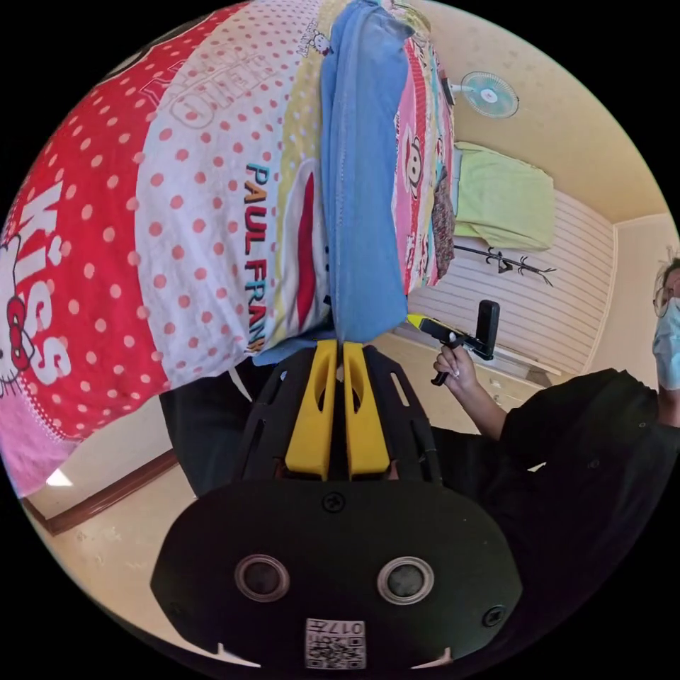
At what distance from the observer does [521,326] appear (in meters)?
2.10

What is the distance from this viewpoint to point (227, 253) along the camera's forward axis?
0.476ft

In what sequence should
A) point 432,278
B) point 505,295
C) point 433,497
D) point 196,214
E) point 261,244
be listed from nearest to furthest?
point 433,497 → point 196,214 → point 261,244 → point 432,278 → point 505,295

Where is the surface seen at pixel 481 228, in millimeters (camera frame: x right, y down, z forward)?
(1552, -1344, 1695)

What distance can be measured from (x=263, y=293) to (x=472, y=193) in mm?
2547

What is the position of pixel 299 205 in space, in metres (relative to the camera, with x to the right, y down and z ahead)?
(-0.048, -0.156, 0.183)

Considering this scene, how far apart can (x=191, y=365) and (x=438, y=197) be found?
104.5cm

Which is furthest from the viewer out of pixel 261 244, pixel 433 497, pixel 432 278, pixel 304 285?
pixel 432 278

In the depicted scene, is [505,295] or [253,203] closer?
[253,203]

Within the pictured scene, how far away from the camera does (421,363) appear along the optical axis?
199.6 centimetres

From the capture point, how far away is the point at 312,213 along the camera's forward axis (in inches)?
7.97

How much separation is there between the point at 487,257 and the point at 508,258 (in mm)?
316

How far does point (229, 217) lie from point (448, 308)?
3079 mm

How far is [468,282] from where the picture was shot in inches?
92.94

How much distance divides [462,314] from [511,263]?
1.02 m

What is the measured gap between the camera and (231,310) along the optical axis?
0.17m

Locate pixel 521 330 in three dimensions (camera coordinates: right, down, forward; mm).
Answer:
(2477, -238, 2115)

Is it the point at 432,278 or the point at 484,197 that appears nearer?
the point at 432,278

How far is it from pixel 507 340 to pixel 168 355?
3.30m

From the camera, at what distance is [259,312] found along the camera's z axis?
200 mm

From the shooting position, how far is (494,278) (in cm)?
211.1

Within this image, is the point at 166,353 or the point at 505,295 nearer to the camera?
the point at 166,353

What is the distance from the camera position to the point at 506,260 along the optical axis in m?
1.79
